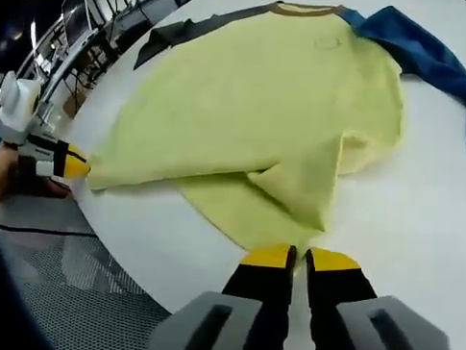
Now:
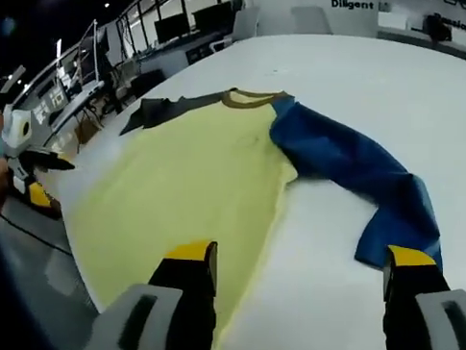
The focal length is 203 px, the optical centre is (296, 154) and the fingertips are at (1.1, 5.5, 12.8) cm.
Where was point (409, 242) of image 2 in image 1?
out of view
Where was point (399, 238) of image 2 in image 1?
out of view
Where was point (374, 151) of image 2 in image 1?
[455, 61]
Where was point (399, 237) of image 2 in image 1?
out of view
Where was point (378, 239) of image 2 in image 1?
out of view
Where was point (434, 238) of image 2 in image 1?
out of view
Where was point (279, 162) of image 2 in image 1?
[384, 58]
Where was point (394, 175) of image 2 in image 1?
out of view
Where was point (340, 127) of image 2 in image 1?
[428, 34]
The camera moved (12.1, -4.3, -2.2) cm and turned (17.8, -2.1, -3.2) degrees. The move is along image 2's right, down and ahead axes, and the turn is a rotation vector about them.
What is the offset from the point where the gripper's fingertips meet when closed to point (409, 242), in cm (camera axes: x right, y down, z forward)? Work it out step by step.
Match in image 1: out of view, so can't triangulate
Estimated depth: about 14.6 cm
Right of the camera: about 10.0 cm
Down from the camera: about 7.7 cm
From the fingertips = (right, down, depth) - fingertips = (10.0, 7.7, 14.6) - (1.1, 5.5, 12.8) = (8.9, 2.2, 1.8) cm
Between the fingers? no
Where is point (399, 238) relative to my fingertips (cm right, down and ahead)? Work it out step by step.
Match in image 1: out of view, so can't triangulate
Estimated depth: about 15.1 cm
Right of the camera: about 9.1 cm
Down from the camera: about 7.4 cm
From the fingertips = (right, down, depth) - fingertips = (9.1, 7.4, 15.1) - (1.1, 5.5, 12.8) = (8.0, 1.9, 2.3) cm
Between the fingers? no
